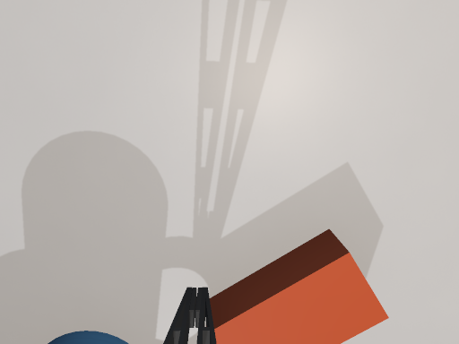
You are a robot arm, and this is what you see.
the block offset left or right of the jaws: 0.047 m to the right.
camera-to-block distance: 0.130 m.
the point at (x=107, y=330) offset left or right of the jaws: 0.051 m to the left.
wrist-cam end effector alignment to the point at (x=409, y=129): 0.102 m to the right, 0.082 m up.
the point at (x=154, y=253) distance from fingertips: 0.030 m.
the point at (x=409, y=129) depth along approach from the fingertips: 0.008 m.
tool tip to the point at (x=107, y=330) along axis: 0.010 m.
